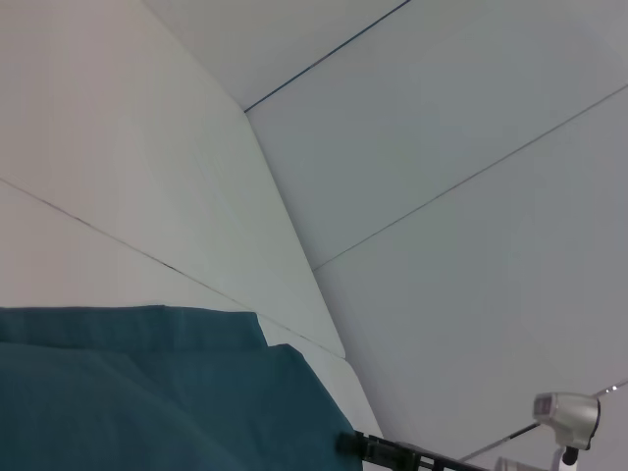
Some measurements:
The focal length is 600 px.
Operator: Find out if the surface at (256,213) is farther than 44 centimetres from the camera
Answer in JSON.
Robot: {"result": true}
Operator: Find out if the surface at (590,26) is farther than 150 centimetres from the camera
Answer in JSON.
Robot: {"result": false}
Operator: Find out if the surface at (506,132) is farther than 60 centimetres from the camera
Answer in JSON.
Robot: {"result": true}
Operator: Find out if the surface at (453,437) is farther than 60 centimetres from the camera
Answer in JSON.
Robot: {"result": true}
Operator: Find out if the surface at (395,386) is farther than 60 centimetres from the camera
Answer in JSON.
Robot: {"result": true}
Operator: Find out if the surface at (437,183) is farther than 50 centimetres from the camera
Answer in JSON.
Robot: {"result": true}
